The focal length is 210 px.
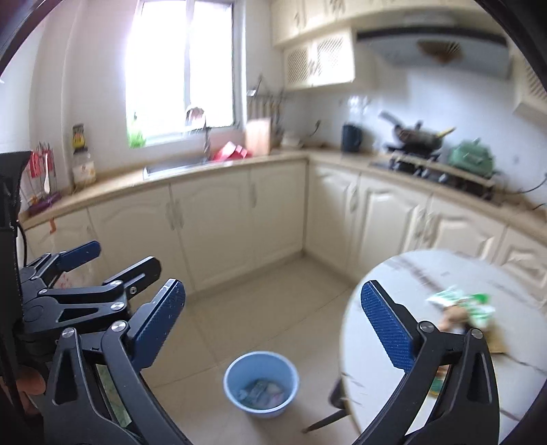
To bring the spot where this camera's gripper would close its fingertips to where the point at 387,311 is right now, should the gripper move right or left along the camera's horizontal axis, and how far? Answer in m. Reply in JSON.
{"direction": "right", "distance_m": 0.052}

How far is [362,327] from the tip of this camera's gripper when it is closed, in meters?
0.221

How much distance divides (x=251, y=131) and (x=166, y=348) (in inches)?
56.63

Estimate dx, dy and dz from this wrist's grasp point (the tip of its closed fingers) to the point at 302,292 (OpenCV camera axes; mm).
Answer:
(195, 416, 1140)

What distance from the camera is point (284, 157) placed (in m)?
1.218

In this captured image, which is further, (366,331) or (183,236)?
(183,236)

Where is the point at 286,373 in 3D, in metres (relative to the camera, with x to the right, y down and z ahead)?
(0.054, 0.542, 0.609)

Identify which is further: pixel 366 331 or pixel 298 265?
pixel 298 265

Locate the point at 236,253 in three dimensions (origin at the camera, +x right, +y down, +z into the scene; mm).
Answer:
(-212, 192, 1240)

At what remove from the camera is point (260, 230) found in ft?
4.238

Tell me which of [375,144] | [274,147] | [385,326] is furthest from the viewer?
[274,147]

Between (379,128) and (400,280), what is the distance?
1.407 m

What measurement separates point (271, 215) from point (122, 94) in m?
1.327

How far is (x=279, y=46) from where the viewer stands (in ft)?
4.577

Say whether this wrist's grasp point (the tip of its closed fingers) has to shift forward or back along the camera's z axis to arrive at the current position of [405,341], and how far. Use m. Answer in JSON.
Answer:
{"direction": "back", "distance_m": 0.068}

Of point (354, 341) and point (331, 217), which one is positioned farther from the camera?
point (331, 217)

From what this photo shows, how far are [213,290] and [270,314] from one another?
38.2 cm

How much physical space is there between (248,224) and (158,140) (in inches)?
35.07

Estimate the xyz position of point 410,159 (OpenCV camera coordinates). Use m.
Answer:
(0.697, -0.307, 0.862)

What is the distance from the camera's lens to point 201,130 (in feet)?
4.426

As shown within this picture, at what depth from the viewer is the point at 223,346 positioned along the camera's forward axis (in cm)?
89.9

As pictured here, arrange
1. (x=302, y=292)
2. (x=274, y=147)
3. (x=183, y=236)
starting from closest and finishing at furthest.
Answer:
(x=183, y=236)
(x=302, y=292)
(x=274, y=147)

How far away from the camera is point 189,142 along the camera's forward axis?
133.4 centimetres

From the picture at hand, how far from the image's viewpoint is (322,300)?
1191 millimetres

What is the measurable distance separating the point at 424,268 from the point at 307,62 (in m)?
1.675

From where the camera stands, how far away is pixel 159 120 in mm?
1289

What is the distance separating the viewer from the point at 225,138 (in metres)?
1.463
